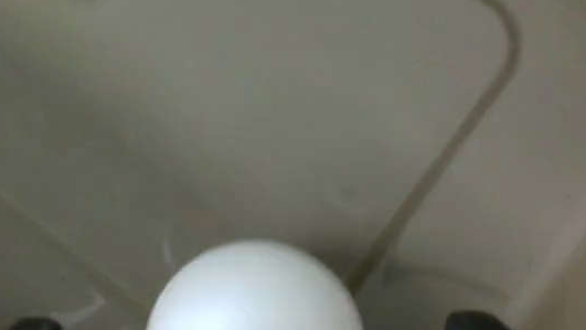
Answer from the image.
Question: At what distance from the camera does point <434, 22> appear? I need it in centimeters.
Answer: 21.9 cm

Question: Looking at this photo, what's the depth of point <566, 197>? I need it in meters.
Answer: 0.220 m

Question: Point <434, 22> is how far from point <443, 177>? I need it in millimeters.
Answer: 34 mm

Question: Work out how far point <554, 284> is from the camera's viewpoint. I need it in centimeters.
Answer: 21.8 cm

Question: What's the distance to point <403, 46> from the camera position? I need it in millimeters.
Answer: 218 mm

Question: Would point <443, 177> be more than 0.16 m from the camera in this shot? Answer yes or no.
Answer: yes

